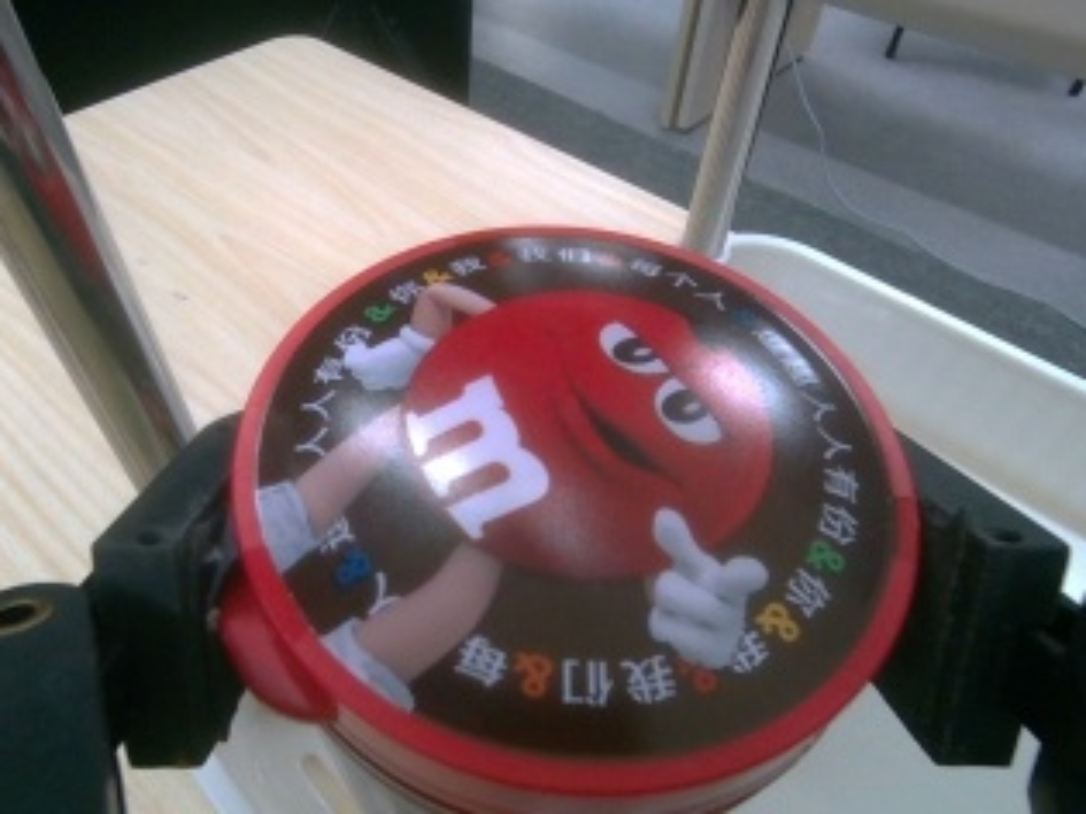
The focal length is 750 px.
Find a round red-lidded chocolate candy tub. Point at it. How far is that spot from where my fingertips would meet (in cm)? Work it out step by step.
Where the fingertips would meet: at (530, 443), depth ≈ 11.2 cm
Round red-lidded chocolate candy tub: at (577, 519), depth ≈ 7.2 cm
Forward = object depth − fingertip depth = 7.2 − 11.2 = -4.0 cm
Right of the fingertips ≈ 0.1 cm
Down from the fingertips ≈ 0.5 cm
Total distance = √(forward² + right² + down²) = √((-4.0)² + 0.1² + 0.5²) = 4.0 cm
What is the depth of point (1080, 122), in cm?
166.1
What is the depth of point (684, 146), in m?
1.55
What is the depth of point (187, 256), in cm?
34.3
